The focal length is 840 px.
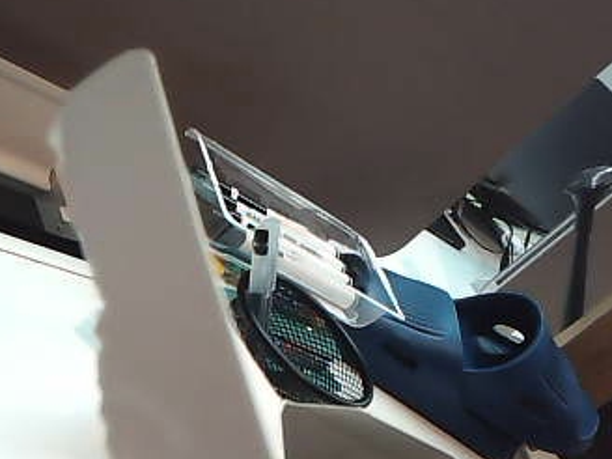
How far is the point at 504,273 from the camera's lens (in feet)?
3.36

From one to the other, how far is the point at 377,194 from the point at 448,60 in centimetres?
14.5

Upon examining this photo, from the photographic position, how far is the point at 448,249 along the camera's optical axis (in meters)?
1.25

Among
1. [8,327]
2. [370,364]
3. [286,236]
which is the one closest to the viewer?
[8,327]

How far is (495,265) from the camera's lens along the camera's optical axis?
4.612 feet

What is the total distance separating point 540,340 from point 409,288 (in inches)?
4.53

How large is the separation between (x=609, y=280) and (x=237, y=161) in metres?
0.56

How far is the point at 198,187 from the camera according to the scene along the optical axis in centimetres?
52.9

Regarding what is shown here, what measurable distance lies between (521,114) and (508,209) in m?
0.70

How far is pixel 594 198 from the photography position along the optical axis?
0.89 meters

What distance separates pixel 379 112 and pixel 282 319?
24.8cm

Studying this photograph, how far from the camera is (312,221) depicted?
63.9cm

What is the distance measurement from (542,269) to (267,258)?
638mm

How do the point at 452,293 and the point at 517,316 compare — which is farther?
the point at 452,293

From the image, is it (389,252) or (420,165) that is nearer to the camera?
(420,165)

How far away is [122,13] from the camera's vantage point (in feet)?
1.83

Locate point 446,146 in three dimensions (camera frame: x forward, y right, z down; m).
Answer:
(0.793, 0.126, -0.074)

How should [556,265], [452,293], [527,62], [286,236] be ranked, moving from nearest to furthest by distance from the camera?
[286,236] → [527,62] → [556,265] → [452,293]

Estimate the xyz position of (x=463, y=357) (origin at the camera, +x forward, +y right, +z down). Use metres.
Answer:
(0.724, 0.131, 0.108)

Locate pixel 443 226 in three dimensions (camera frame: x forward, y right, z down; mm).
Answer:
(1299, 203, -3)

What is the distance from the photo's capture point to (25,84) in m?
0.53

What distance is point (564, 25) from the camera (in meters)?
0.74

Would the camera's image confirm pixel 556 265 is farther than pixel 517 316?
Yes
